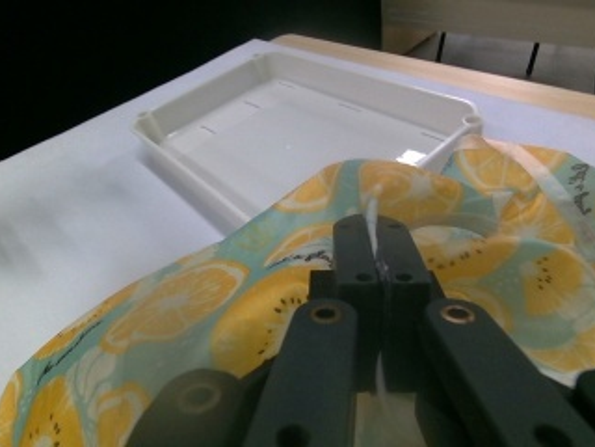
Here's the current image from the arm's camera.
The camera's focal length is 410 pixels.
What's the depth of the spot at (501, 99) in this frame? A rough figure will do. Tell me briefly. 38 cm from the camera.
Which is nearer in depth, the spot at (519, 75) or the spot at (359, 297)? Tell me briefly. It's the spot at (359, 297).
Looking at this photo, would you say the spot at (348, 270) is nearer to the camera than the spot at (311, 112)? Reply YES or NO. YES
